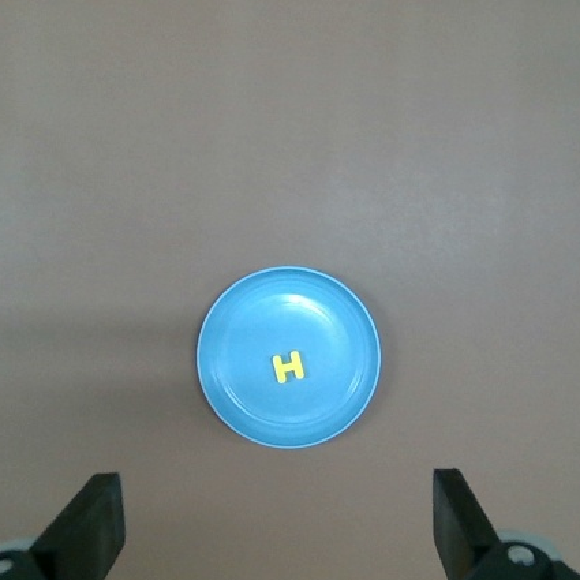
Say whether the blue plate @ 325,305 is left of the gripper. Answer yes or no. No
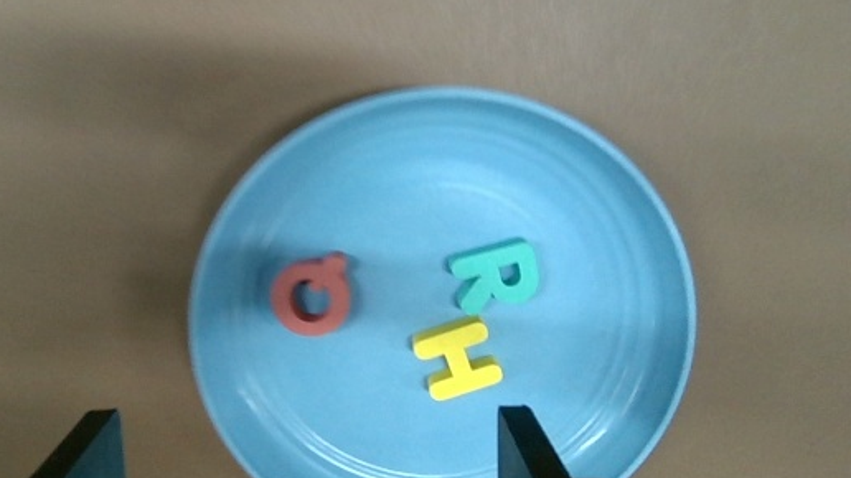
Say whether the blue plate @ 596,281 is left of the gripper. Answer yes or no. No
